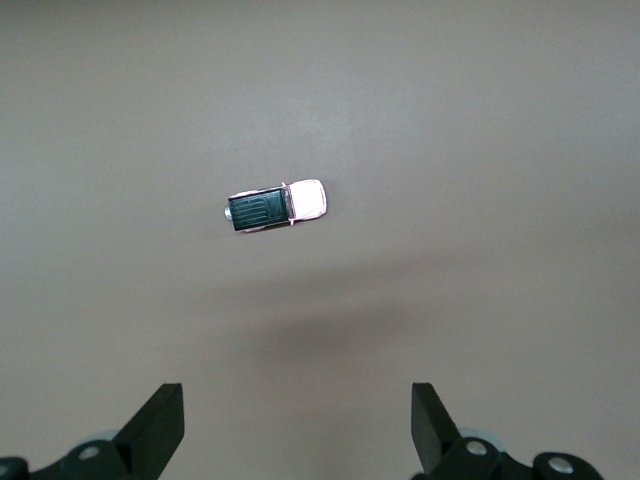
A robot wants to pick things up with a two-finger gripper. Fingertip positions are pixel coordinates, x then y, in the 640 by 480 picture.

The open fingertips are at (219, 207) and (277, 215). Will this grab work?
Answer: No

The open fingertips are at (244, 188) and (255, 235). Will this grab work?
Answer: Yes

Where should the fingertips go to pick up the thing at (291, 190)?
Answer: [[270, 181], [282, 229]]

